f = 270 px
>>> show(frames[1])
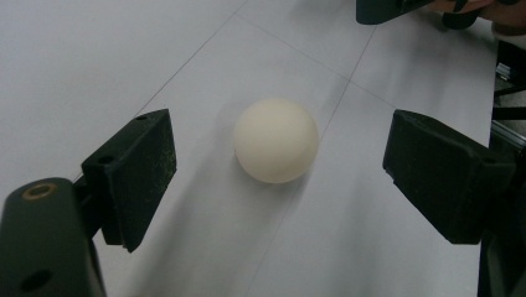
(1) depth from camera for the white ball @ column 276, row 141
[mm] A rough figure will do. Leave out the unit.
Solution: 110
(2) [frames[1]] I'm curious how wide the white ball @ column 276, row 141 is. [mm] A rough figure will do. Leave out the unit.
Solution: 38
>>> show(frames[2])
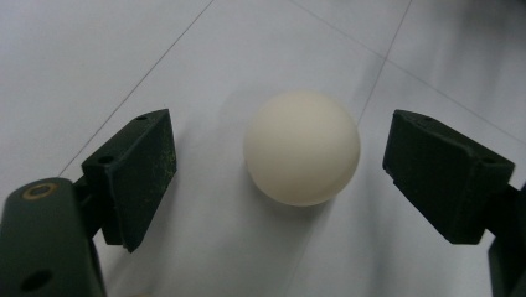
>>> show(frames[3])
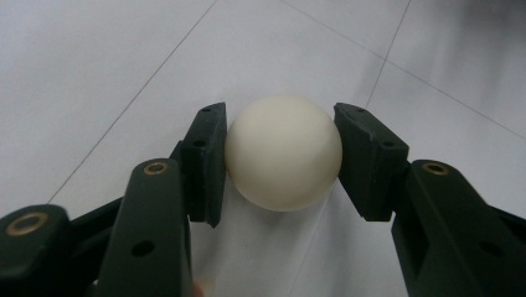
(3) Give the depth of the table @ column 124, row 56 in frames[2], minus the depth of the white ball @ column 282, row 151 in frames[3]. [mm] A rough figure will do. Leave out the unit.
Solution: 28
